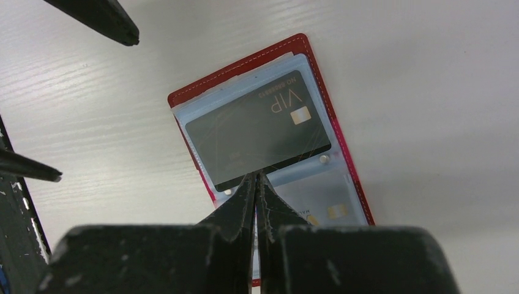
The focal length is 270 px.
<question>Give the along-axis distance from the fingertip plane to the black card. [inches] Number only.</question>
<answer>1.5</answer>
